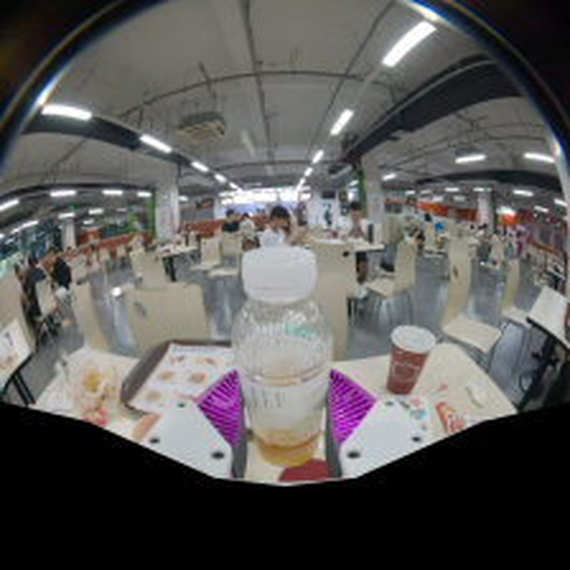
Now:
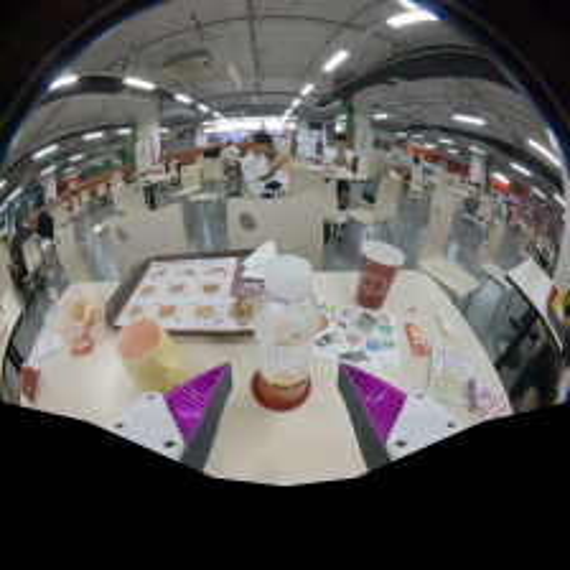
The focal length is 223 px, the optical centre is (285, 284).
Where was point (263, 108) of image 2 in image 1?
[277, 178]
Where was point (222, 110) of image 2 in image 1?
[238, 181]
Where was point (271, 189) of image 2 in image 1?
hidden
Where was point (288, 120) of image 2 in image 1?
[302, 191]
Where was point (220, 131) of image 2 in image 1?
[237, 202]
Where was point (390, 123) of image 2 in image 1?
[398, 182]
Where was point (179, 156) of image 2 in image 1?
[198, 227]
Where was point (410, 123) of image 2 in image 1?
[417, 178]
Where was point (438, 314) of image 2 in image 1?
[468, 385]
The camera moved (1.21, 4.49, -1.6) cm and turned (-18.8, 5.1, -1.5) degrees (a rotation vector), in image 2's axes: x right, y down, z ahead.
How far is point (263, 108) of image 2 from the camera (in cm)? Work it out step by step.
In image 1: (277, 178)
Lens distortion: too large to triangulate
Depth by eye: about 569.6 cm
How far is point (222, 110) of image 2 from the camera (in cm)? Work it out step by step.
In image 1: (238, 181)
Lens distortion: too large to triangulate
Depth by eye: about 555.2 cm
